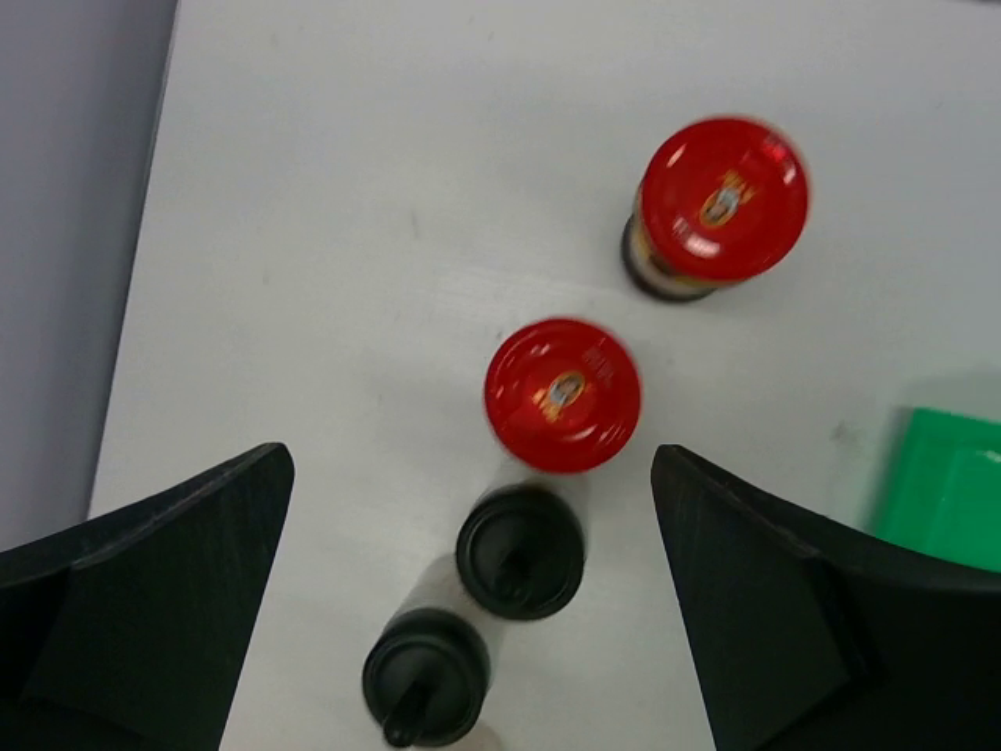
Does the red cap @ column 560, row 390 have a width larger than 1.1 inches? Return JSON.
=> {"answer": true}
